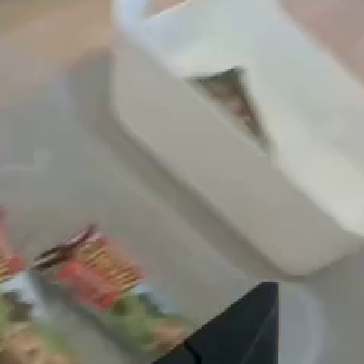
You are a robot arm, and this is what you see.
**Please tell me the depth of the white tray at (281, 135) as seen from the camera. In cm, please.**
37.4

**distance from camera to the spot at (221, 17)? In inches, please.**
14.9

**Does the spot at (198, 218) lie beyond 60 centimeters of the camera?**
No.

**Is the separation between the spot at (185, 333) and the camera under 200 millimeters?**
No.

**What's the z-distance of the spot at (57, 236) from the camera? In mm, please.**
292

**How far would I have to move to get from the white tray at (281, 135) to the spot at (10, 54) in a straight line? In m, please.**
0.188

